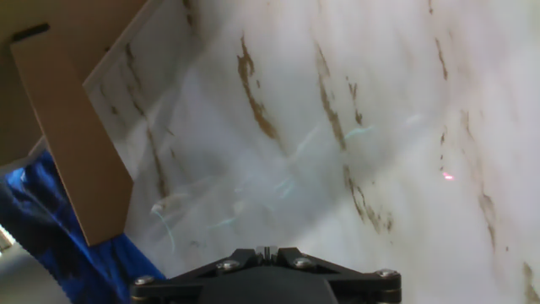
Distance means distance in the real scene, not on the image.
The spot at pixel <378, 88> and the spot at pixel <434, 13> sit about 7.9 centimetres from each other.
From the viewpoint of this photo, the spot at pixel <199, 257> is 43.8 centimetres away.
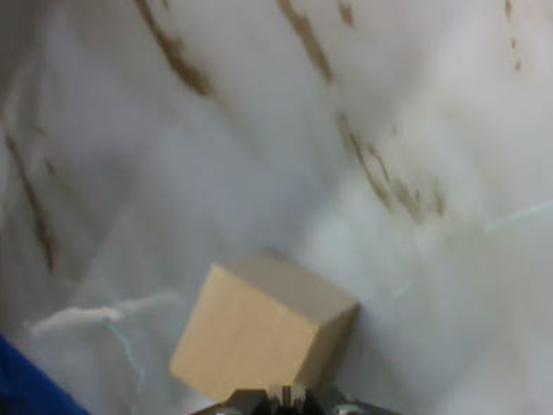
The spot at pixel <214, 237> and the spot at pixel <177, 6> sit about 13.0 centimetres from each other.
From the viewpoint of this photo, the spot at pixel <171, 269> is 37.3 centimetres away.
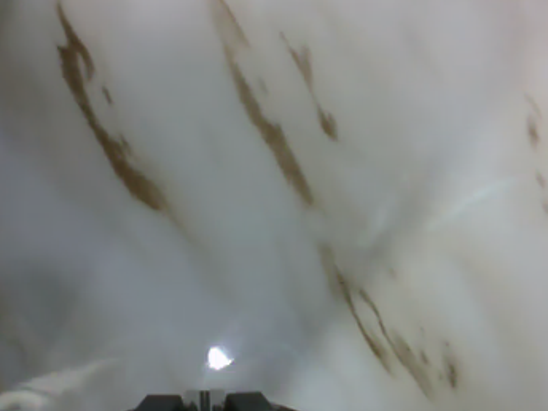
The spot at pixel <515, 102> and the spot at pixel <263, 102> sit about 9.9 centimetres from each other.
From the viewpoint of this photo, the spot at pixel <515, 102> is 27.3 centimetres away.
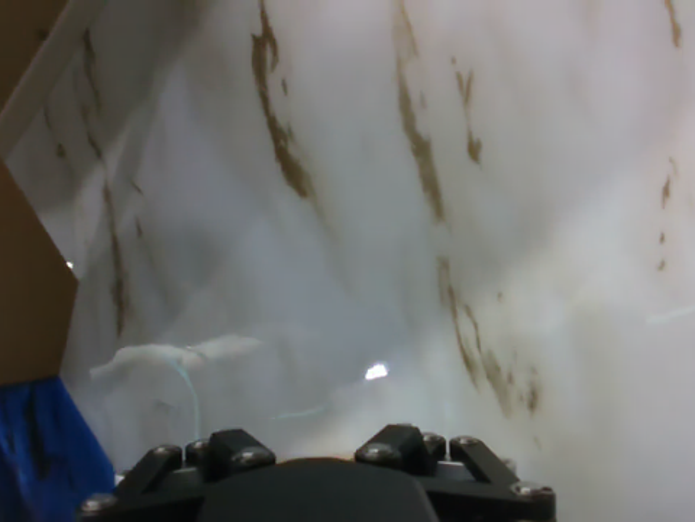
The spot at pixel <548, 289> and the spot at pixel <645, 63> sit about 9.3 centimetres from each other.
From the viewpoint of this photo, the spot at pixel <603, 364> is 25.8 centimetres away.
